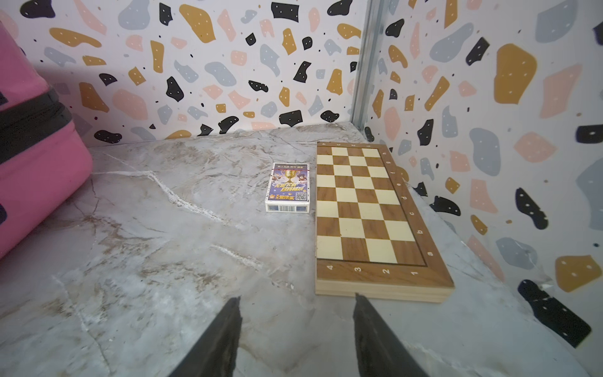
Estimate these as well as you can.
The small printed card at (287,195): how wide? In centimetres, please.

6 cm

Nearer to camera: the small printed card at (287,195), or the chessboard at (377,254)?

The chessboard

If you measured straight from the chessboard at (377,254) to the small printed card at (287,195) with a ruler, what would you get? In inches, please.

5 in

